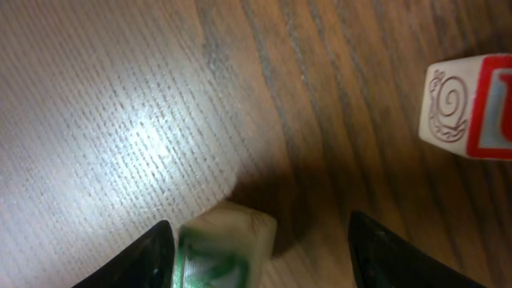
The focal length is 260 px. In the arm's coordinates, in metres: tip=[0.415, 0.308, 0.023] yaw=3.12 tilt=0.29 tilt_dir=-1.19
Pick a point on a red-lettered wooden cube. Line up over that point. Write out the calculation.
Red-lettered wooden cube: at (466, 108)
Going straight down, the gripper lands at: (252, 237)
Offset right in the image ≈ 0.065 m
Offset up in the image ≈ 0.048 m
Image right, in the arm's axes = (cos(yaw), sin(yaw)) = (cos(3.12), sin(3.12)) = (-1.000, 0.022)
Image up, in the arm's axes = (-sin(yaw), cos(yaw)) = (-0.022, -1.000)
Move = offset right × image right + offset up × image up = 0.065 × (-1.000, 0.022) + 0.048 × (-0.022, -1.000) = (-0.066, -0.047) m
Goal = tip + move = (0.415, 0.308) + (-0.066, -0.047) = (0.349, 0.261) m
Length of the move = √((-0.066)² + (-0.047)²) = 0.081 m
Already lined up (within 0.02 m)? 0.081 ≥ 0.02, so no
